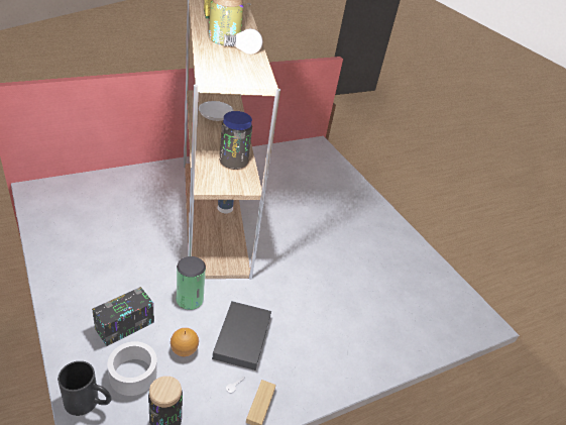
Distance of the block at (260,404) from the lens? Use millimetres. Roughly is fine.
Somewhere near 1047 millimetres.
Distance of the jar at (235,139) from the lens? Use millimetres. Roughly is fine.
Somewhere near 1172 millimetres.
Distance of pixel (21,84) from the lens? Use millimetres. Roughly is fine.
Somewhere near 1341 millimetres.
Distance of pixel (161,416) from the lens? Use millimetres. Roughly is fine.
Somewhere near 938 millimetres.
Distance of pixel (98,332) from the lens? Use millimetres. Roughly is fine.
Somewhere near 1133 millimetres.
Distance of pixel (237,18) from the lens? Use millimetres. Roughly is fine.
Somewhere near 1107 millimetres.
Judging from the image, how far is the block at (260,404) from the jar at (235,139)? Use millimetres. Roughly is fine.
Estimated: 575 millimetres.
How far is pixel (178,273) from me, looking through this camera? Use millimetres. Roughly is fine.
Around 1166 millimetres.
